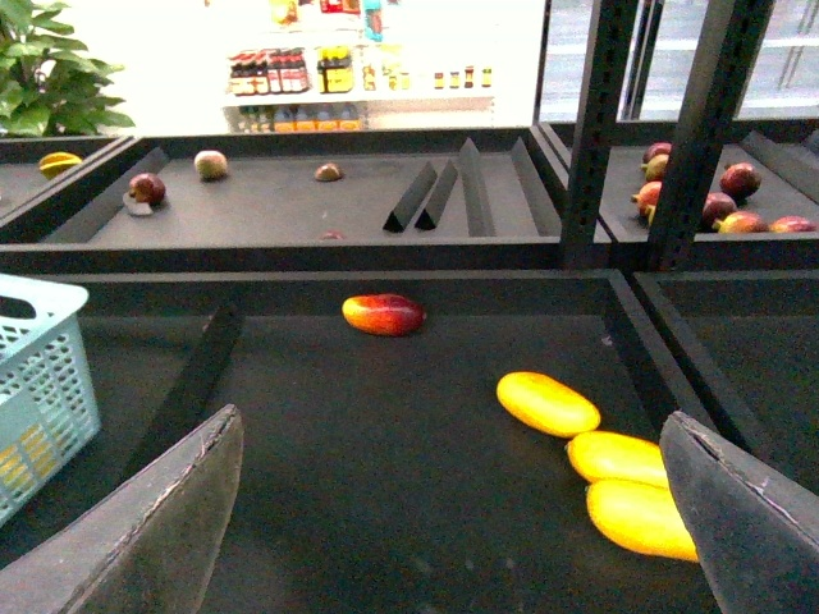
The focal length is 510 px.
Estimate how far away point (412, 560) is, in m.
0.502
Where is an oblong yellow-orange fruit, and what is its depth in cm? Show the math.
Pixel: (544, 403)
Edge pixels: (499, 381), (593, 428)
Size in pixels = √((593 - 499)² + (428 - 381)²) = 105 px
Actual size ≈ 12.4 cm
Depth = focal length × actual size / size in pixels = 510 × 12.4 / 105 = 60.2 cm
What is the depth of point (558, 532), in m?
0.513
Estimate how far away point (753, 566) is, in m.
0.077
